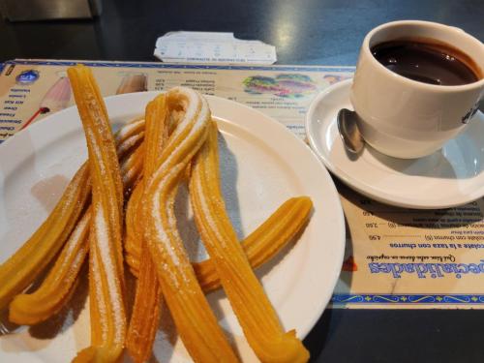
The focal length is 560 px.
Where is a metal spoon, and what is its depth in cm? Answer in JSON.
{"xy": [349, 131], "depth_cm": 43.9}
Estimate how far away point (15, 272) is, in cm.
34.2
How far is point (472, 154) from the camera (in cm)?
43.6
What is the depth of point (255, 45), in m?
0.613
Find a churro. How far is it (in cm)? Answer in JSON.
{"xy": [67, 257], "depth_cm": 35.2}
